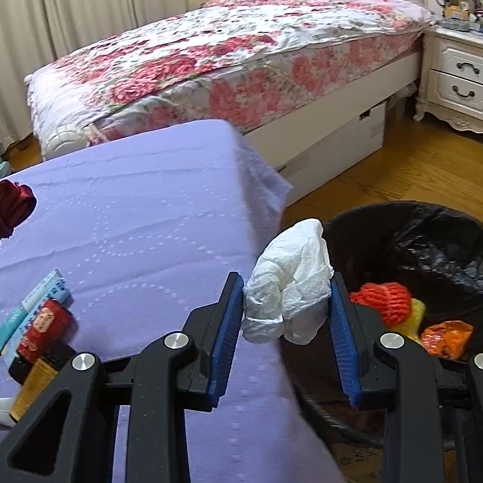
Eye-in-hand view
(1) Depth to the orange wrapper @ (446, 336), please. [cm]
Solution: 28.5
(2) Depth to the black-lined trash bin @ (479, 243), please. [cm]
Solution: 31.1
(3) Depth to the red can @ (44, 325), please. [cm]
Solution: 15.3
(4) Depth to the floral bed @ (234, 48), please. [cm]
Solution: 72.5
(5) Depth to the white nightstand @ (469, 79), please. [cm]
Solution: 127.9
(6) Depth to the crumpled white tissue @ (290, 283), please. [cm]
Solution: 10.8
